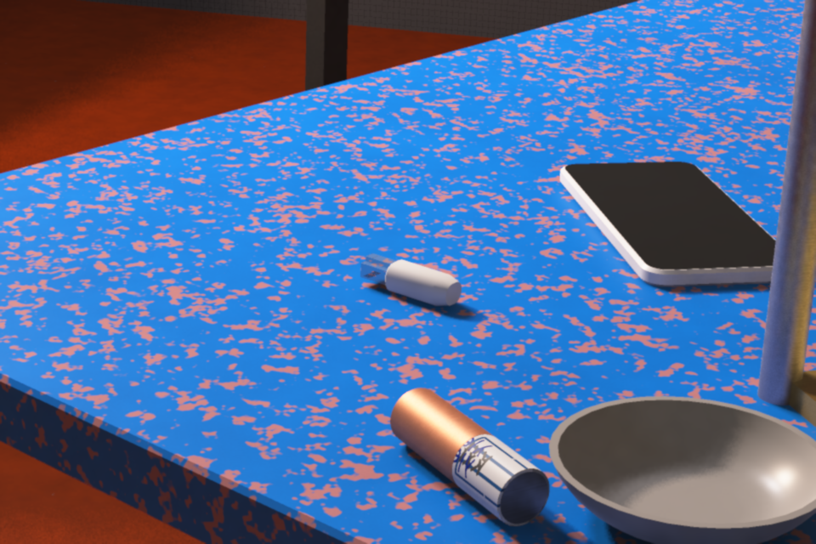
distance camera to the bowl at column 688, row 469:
63.7 cm.
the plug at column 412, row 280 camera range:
77.8 cm.
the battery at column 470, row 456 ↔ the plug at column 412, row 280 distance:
17.9 cm.
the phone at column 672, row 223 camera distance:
86.5 cm.
